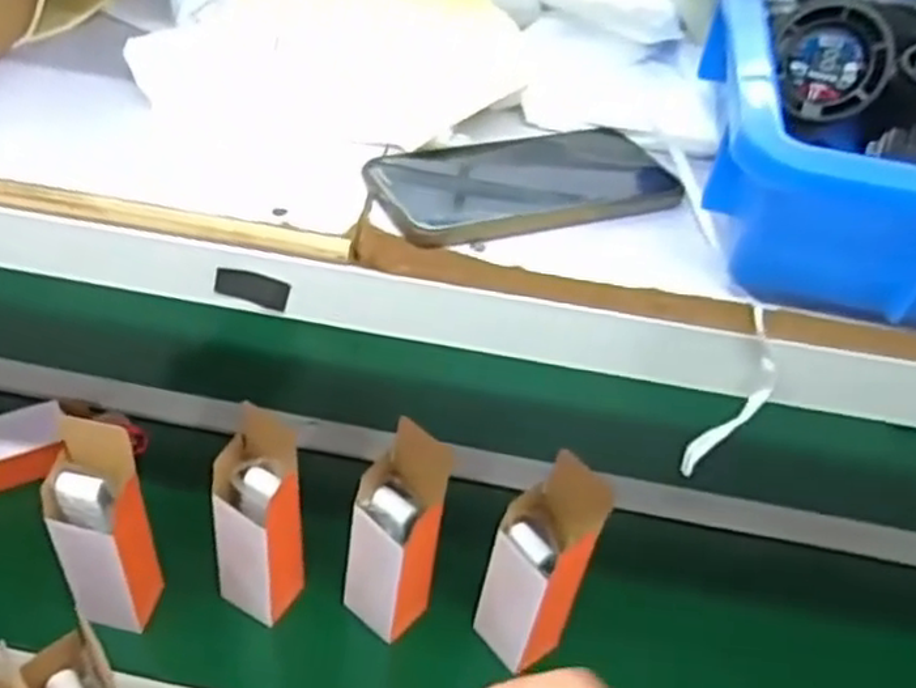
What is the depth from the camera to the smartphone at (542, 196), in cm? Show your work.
Edges: (379, 206), (664, 167)
Physical size across the view ~ 15.3 cm
Apparent size = sqrt((664 - 379)**2 + (206 - 167)**2) = 288 px
Focal length ~ 860 px
Depth = focal length * physical size / apparent size = 860 * 15.3 / 288 = 45.7 cm
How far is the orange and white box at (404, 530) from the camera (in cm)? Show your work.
Edges: (413, 420), (376, 635)
Physical size across the view ~ 20.1 cm
Apparent size = sqrt((413 - 376)**2 + (635 - 420)**2) = 218 px
Depth = focal length * physical size / apparent size = 860 * 20.1 / 218 = 79.3 cm
